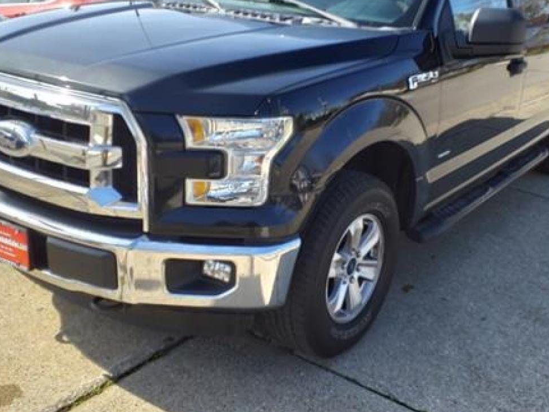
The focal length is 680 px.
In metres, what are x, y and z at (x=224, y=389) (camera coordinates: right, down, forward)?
(-0.21, 0.77, 2.91)

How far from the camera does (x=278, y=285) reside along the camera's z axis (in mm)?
2506

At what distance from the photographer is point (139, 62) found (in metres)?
2.49

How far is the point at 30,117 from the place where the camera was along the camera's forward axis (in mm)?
2653

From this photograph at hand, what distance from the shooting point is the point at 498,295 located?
381cm

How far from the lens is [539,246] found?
179 inches

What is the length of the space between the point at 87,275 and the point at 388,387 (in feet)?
4.47

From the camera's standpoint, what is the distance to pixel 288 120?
2.43 m

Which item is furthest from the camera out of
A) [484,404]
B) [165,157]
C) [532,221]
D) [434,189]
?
[532,221]

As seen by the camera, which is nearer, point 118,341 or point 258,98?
point 258,98

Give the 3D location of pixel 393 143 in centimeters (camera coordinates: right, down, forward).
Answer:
(54, -29, 306)

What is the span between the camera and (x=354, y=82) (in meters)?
2.76

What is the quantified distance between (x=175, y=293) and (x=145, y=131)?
1.93 feet

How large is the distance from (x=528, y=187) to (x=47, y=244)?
4480 mm

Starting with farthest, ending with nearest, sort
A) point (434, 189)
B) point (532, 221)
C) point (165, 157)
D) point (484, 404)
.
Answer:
point (532, 221), point (434, 189), point (484, 404), point (165, 157)

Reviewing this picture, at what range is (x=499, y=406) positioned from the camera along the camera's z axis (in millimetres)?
2839

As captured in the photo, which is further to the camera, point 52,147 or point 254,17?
point 254,17

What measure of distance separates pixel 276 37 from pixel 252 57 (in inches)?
13.9

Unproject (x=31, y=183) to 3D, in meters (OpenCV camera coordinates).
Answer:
(-0.93, -0.09, 2.66)

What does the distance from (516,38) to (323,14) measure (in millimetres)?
972

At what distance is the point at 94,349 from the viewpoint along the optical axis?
3.20m

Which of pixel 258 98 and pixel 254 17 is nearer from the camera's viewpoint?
pixel 258 98

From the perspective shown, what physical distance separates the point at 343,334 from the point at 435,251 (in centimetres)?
155
